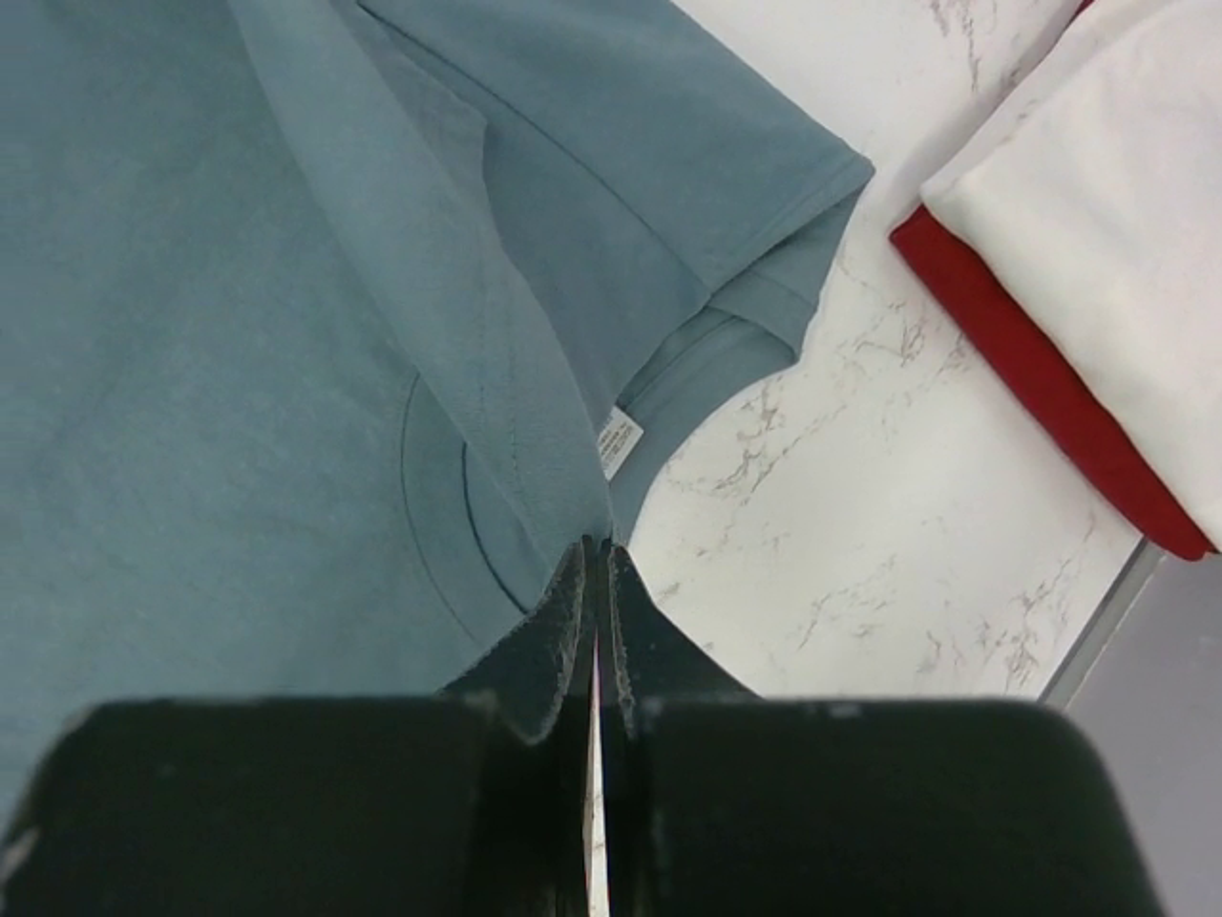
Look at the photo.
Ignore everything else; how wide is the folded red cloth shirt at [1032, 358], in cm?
Just about 2.6 cm.
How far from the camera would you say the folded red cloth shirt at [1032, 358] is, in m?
Somewhere near 0.328 m.
